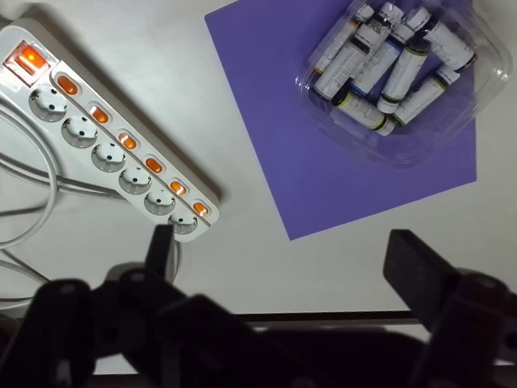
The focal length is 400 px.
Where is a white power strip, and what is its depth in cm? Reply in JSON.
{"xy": [113, 129], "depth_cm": 43.9}
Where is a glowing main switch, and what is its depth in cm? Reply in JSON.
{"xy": [29, 61], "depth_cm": 39.5}
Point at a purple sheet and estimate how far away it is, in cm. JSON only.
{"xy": [282, 183], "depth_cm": 52.8}
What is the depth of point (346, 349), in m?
0.090
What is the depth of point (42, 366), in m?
0.081
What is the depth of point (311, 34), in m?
0.422
